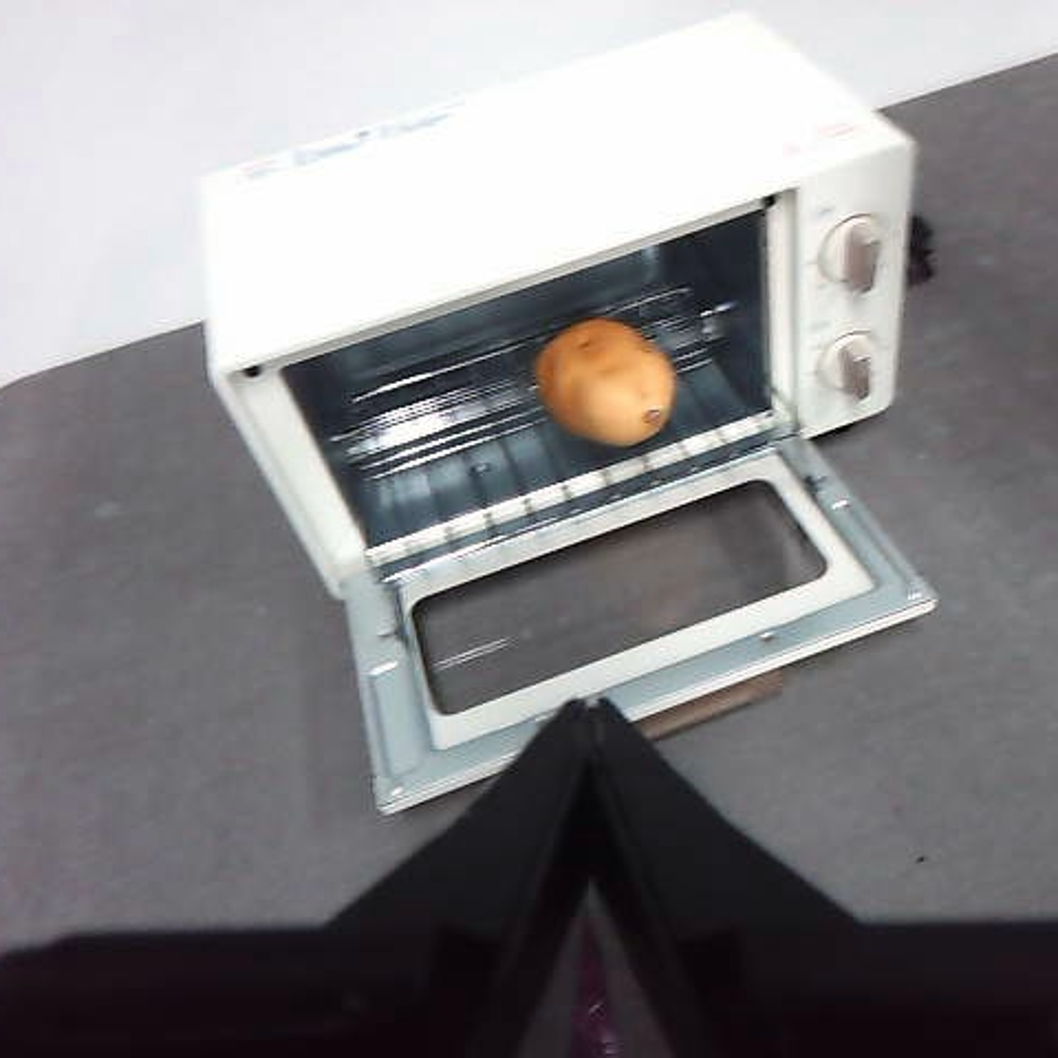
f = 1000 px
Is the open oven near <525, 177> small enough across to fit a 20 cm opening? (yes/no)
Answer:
no
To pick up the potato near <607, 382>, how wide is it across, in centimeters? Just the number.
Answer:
7.8
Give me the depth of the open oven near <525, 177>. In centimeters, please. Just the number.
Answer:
53.8
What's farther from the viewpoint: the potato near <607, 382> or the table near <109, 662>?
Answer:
table
